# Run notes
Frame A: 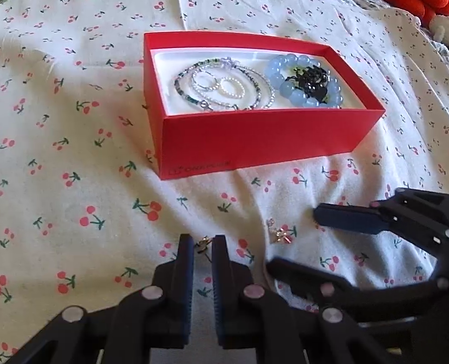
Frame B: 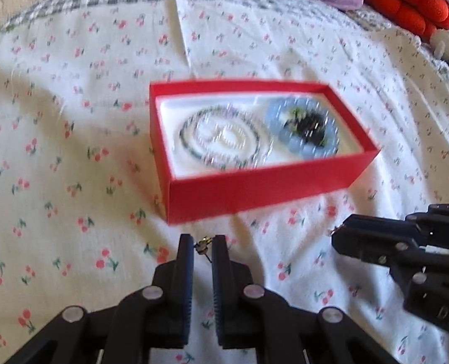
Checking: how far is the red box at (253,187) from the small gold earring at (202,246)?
0.051 m.
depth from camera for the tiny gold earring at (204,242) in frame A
0.150 m.
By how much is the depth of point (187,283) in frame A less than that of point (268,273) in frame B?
0.089 m.
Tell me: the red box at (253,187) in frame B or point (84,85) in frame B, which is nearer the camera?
The red box at (253,187) in frame B.
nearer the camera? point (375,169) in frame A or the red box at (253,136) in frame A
The red box at (253,136) in frame A.
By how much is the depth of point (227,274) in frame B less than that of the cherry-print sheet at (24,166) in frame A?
0.050 m.
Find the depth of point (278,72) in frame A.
0.189 m.
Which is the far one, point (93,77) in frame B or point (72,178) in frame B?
Point (93,77) in frame B.
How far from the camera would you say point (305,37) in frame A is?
0.286 m.
